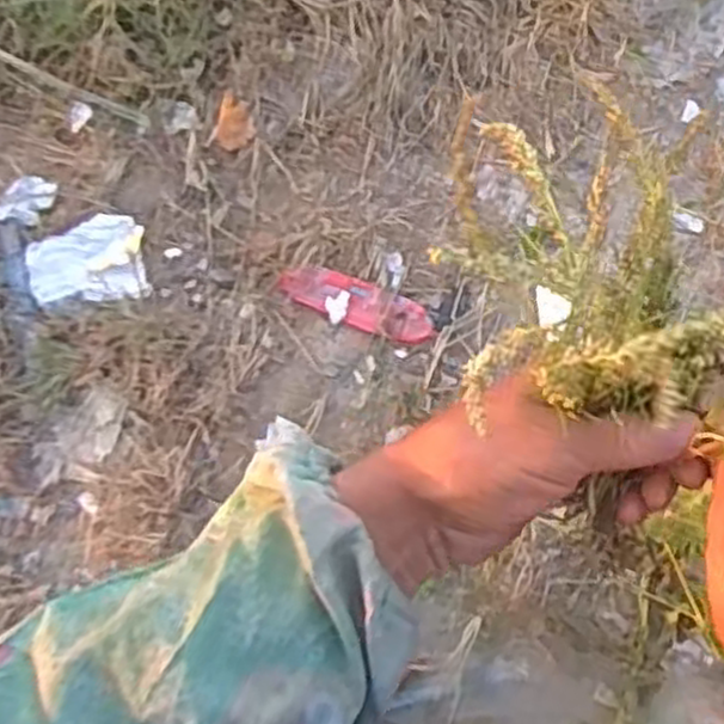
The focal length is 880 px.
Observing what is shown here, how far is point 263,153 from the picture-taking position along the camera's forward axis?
3.563 feet

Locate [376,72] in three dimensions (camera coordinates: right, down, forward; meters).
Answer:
(0.023, -0.365, 1.083)

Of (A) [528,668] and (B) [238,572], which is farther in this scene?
(A) [528,668]

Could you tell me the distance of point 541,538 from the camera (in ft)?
2.94

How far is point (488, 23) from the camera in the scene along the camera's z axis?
1.08m

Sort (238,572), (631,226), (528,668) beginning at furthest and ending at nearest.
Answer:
1. (631,226)
2. (528,668)
3. (238,572)

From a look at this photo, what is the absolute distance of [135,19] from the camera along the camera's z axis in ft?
3.60

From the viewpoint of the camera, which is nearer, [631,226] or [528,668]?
[528,668]

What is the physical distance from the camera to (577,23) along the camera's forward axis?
104.7cm

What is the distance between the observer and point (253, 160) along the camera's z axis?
1.09m

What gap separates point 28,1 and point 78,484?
59.3 centimetres

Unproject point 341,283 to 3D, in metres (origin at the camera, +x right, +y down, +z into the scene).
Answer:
(-0.017, -0.094, 1.025)

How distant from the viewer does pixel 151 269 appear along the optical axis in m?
1.06

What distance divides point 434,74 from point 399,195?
0.17 m

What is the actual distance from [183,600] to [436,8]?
35.75 inches

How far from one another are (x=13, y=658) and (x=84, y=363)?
67.5 centimetres

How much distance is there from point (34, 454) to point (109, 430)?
0.08 m

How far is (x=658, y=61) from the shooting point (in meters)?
1.04

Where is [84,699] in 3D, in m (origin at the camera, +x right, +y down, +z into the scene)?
(-0.099, 0.123, 0.367)

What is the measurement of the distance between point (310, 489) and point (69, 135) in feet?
2.91

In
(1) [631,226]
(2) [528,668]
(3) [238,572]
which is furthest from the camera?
(1) [631,226]

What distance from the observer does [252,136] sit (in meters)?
1.09
